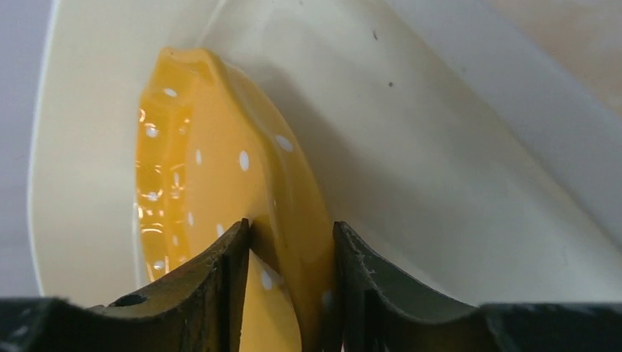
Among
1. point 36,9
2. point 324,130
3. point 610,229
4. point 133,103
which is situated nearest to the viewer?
point 610,229

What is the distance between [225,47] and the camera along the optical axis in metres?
0.180

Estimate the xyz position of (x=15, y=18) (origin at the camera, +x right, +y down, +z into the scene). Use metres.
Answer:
(-0.230, -0.123, 0.275)

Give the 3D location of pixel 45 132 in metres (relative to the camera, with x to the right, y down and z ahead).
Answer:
(-0.144, -0.023, 0.191)

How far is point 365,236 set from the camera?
154mm

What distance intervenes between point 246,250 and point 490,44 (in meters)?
0.104

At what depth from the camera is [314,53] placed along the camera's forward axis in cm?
15.6

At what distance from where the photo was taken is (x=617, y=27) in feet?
0.321

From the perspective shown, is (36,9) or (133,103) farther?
(36,9)

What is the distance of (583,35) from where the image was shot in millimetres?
102

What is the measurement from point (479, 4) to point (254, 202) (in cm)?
10.4

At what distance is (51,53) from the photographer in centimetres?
15.9

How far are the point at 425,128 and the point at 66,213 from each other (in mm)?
229

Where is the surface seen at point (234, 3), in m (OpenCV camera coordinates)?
(-0.035, -0.079, 0.165)

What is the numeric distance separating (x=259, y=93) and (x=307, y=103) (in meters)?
0.025

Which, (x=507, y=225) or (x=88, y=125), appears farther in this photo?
(x=88, y=125)

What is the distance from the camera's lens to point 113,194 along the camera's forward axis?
0.799 feet

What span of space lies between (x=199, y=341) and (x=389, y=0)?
0.398ft

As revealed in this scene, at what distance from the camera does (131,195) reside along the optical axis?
0.823 feet

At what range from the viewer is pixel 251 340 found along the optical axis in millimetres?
156

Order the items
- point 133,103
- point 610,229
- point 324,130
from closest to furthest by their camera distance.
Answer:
point 610,229 → point 324,130 → point 133,103
